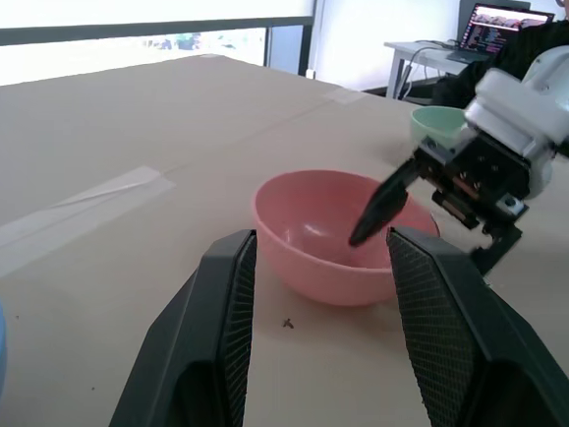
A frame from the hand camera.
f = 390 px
Which is further into the scene, the spot at 83,333 or the spot at 99,6?
the spot at 99,6
which one closer to camera, the spot at 208,133 or the spot at 35,269?
the spot at 35,269
Camera-to-spot at 521,95 range? No need to be exact. Spell it out.
twenty-one centimetres
Which is the more faraway one, the spot at 233,250 or the spot at 436,150?
the spot at 436,150
What's the spatial distance between the spot at 83,333 and the spot at 233,250? No need to be exact. Spell it out.
twenty centimetres
